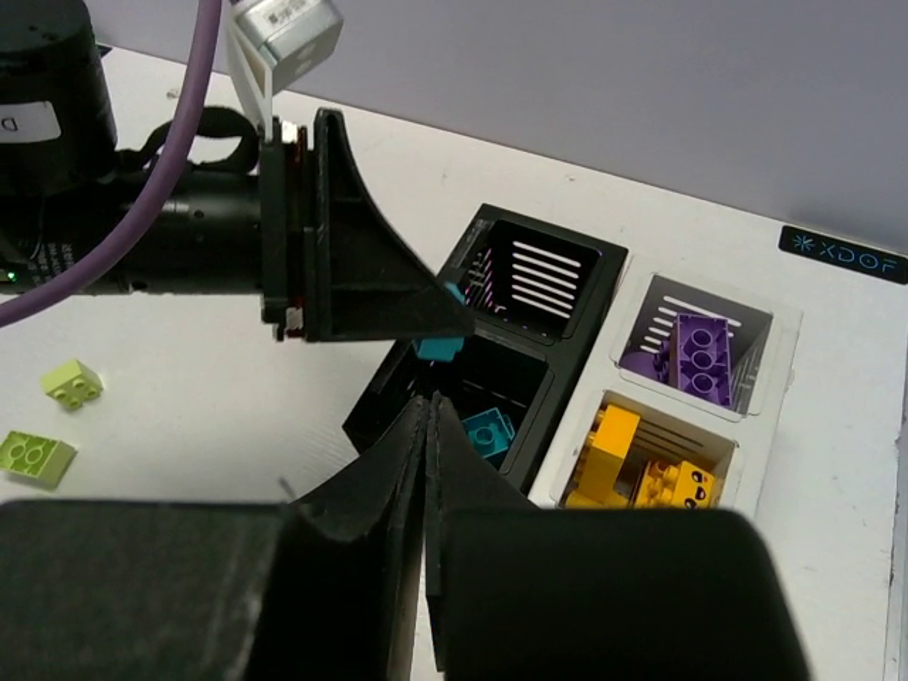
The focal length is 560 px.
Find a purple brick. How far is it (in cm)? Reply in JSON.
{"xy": [701, 355], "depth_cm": 34.6}
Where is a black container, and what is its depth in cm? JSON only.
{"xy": [536, 283], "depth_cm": 42.4}
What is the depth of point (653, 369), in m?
0.394
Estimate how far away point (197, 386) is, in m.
0.481
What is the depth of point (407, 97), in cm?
61.5
